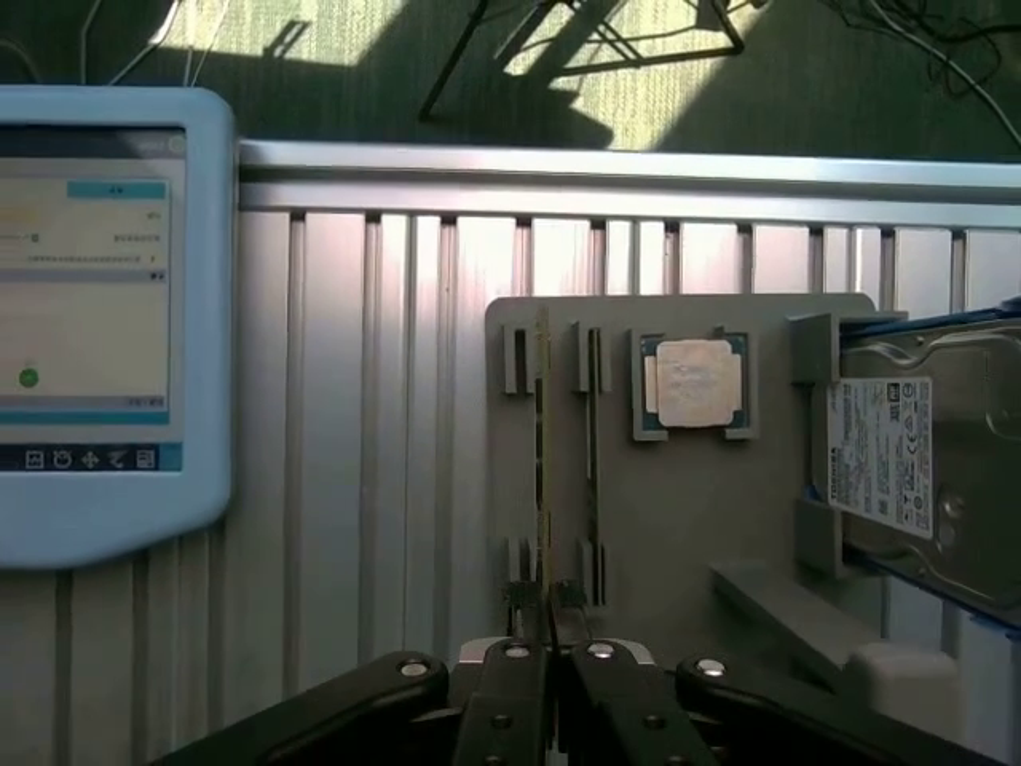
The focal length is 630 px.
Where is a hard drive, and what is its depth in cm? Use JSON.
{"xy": [924, 463], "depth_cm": 23.8}
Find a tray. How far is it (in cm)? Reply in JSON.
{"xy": [670, 527], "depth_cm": 32.8}
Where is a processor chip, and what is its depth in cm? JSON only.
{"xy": [693, 385], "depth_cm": 31.5}
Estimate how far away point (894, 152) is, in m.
1.190
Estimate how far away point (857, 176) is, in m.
0.340
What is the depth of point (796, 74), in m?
1.185
